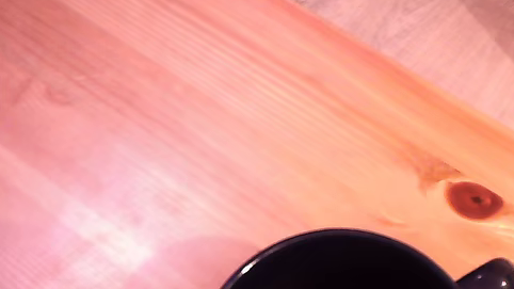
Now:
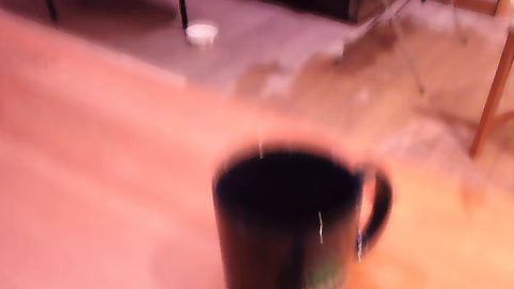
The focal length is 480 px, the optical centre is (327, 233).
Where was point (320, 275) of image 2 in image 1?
out of view
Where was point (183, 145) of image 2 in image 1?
[159, 73]
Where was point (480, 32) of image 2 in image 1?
out of view
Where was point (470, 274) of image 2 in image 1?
out of view
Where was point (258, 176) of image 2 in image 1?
[277, 283]
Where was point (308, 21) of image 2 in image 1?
out of view
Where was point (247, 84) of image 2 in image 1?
out of view
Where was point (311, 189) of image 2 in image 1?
out of view
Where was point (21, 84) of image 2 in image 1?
out of view
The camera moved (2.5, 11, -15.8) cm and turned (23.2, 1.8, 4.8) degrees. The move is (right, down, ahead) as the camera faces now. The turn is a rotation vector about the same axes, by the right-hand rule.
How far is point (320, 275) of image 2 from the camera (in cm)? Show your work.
Same point in image 1: out of view, so can't triangulate
Depth by eye ~ 26.1 cm
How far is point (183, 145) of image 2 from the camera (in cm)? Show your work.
Same point in image 1: (159, 73)
Lens distortion: small
Without the rotation = (159, 73) rotated by (-23.2, -1.8, -4.8) degrees = (145, 287)
Disparity in y = 287 - 145 = 142 px
Pixels from centre = 287 - 233 = 54 px
Depth = (focal length * move down - pixels from centre * move ahead) / disparity = (480 * 11 - 54 * (-15.8)) / 142 = (5280 - (-853.2)) / 142 = 6133.2 / 142 = 43.2 cm
